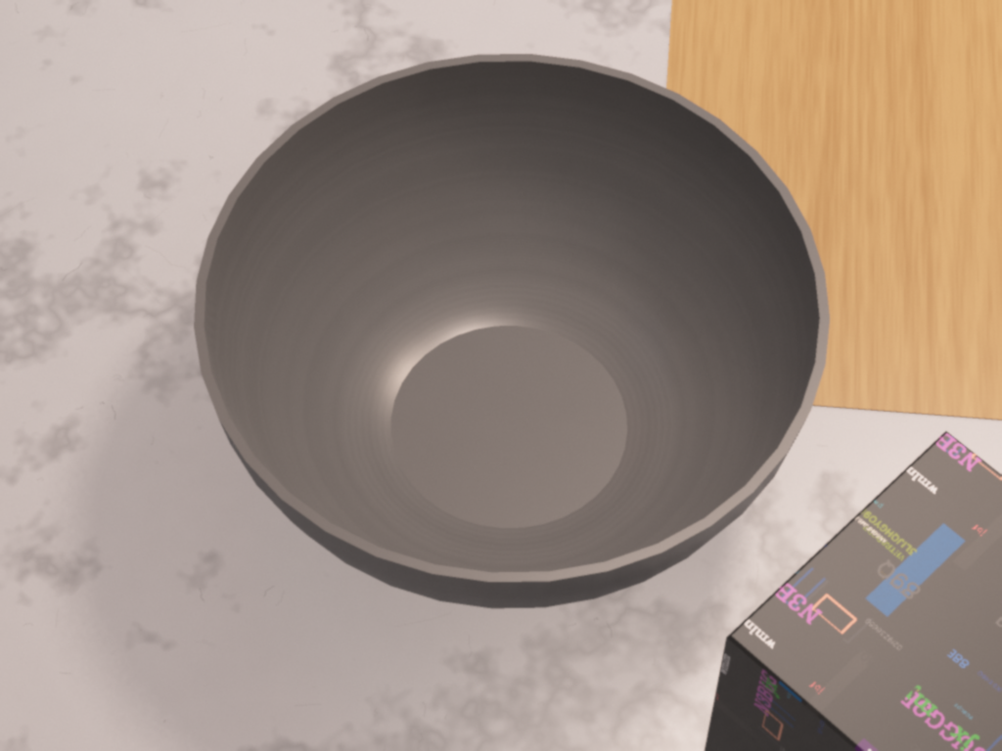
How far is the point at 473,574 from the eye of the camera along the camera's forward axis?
686 millimetres

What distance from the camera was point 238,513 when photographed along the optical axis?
0.78 meters

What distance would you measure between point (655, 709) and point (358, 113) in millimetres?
207

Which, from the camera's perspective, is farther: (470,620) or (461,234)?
(461,234)

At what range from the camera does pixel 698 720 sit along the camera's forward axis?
74.6 centimetres

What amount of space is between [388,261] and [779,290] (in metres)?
0.13

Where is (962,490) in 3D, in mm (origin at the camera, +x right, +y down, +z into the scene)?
(103, 26, 555)

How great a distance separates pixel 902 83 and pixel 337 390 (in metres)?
0.24

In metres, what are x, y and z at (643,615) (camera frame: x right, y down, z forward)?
(0.044, 0.074, 0.764)

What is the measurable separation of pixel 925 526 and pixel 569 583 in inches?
6.32

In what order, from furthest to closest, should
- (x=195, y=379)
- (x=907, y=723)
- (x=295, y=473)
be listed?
1. (x=195, y=379)
2. (x=295, y=473)
3. (x=907, y=723)

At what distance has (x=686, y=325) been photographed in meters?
0.80

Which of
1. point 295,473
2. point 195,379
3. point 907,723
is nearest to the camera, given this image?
point 907,723

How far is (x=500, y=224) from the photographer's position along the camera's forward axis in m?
0.82

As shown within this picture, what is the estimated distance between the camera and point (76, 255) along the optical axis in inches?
32.83

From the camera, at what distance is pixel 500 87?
31.15 inches

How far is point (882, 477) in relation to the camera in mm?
791

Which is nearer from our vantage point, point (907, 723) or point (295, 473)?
point (907, 723)

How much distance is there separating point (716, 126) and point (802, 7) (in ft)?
0.47

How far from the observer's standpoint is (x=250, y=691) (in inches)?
29.51

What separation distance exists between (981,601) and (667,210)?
0.28m

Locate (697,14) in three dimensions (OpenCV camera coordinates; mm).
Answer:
(70, -129, 892)
